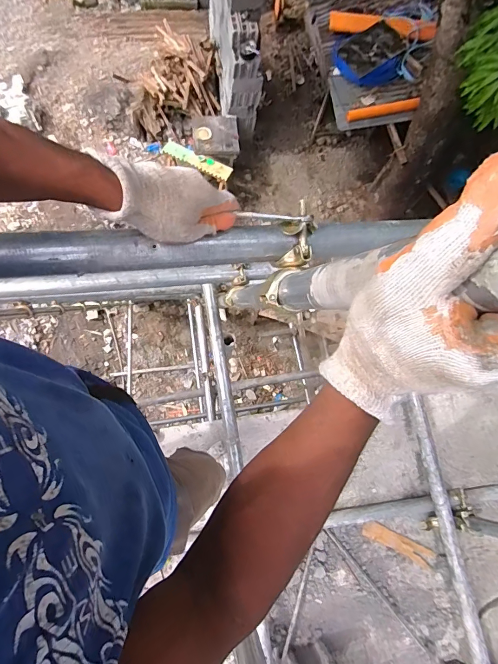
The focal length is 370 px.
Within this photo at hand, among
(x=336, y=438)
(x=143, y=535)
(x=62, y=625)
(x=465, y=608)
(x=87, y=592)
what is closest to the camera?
(x=62, y=625)

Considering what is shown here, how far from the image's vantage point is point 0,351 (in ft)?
0.880

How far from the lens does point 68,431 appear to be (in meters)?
0.271

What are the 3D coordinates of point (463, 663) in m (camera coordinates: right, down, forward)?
(0.637, 0.996, 1.041)

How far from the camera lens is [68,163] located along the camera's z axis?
0.325 meters

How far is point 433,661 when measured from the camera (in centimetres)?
106.2

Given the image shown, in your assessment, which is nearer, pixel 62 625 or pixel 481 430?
pixel 62 625

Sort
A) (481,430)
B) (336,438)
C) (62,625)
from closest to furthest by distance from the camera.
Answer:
1. (62,625)
2. (336,438)
3. (481,430)

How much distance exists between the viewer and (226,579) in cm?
24.4

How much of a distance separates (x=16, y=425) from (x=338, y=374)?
202 millimetres

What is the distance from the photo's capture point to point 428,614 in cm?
111.5

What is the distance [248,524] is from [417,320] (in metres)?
0.183

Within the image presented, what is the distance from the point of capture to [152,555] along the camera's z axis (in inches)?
11.52

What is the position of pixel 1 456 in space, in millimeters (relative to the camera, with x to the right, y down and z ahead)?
(-135, 69, 185)

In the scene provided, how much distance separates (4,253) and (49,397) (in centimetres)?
18.2

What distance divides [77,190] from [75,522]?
27.7cm

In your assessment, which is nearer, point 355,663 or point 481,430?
point 355,663

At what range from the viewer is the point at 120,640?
0.198 metres

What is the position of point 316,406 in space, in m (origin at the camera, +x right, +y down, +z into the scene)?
(0.046, 0.054, 0.256)

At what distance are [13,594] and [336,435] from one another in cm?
19.9

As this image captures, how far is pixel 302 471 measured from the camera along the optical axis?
0.251 metres

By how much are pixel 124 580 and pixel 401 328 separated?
0.802 ft
